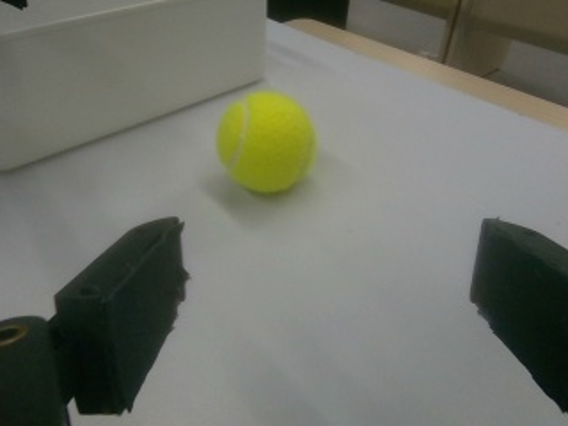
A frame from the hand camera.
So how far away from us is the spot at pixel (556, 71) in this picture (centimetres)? About 197.3 cm.
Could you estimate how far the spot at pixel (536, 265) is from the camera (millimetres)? It's about 73 mm away.
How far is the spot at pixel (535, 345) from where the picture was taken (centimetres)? Close to 7.3 cm.
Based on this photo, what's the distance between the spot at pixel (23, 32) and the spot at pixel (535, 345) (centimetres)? Looks like 31.4 cm.
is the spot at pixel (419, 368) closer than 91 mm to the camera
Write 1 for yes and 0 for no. 0
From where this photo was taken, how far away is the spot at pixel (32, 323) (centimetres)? Somewhere near 6.2 cm.
